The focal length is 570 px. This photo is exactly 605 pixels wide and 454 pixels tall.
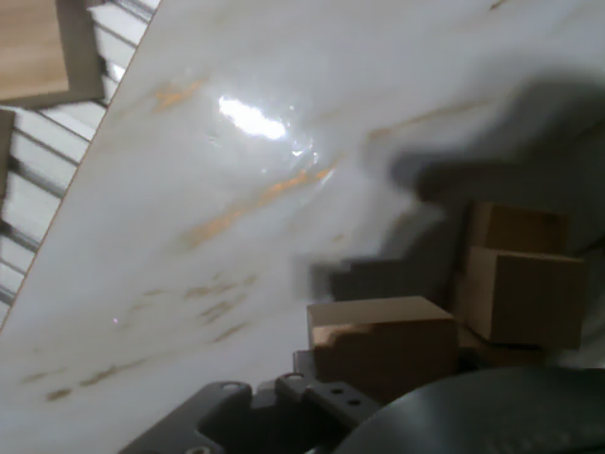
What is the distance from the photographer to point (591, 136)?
39.5 cm

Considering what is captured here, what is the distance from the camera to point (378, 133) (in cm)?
39.6

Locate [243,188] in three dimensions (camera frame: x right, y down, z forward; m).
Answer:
(-0.042, -0.027, 0.403)

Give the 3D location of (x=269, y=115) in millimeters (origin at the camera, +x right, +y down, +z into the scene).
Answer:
(-23, -78, 396)

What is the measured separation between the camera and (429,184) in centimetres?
40.1

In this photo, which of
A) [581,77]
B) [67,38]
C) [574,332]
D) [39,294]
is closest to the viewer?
[574,332]

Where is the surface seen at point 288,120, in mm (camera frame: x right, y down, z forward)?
(-10, -74, 396)

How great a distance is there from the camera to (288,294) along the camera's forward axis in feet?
1.357

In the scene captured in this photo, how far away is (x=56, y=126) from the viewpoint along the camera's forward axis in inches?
15.83

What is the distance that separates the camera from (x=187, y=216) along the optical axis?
407 mm

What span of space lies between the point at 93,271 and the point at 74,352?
64mm

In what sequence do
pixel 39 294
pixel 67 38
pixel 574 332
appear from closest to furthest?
pixel 574 332 < pixel 67 38 < pixel 39 294

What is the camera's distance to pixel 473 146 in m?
0.397

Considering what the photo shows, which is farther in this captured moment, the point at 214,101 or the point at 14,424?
the point at 14,424

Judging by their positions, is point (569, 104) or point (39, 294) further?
point (39, 294)

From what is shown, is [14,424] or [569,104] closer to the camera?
[569,104]

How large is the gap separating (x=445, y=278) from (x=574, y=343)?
0.108 metres

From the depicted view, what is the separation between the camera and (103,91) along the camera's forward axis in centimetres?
39.7

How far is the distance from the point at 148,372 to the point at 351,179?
0.681 ft

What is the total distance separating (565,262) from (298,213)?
0.574ft

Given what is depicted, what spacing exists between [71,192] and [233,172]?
0.118 meters

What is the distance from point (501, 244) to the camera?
0.356 metres

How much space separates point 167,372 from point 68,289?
95 millimetres
